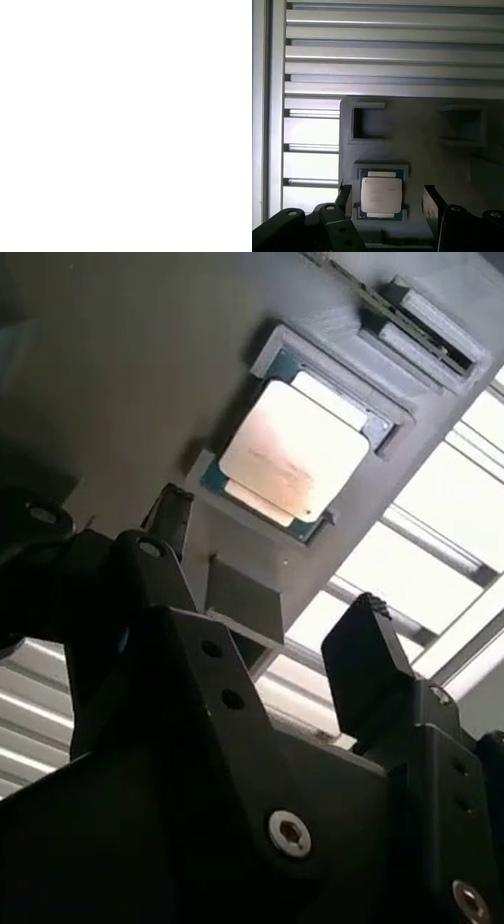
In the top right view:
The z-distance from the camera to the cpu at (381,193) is 21 centimeters.
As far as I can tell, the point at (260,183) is 23 centimeters from the camera.
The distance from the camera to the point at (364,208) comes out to 21 centimeters.
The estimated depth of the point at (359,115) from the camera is 22 centimeters.
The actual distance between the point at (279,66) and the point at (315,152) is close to 10 centimeters.
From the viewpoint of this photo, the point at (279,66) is 23 centimeters away.
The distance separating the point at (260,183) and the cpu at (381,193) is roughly 14 centimeters.
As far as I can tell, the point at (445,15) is 23 centimeters from the camera.
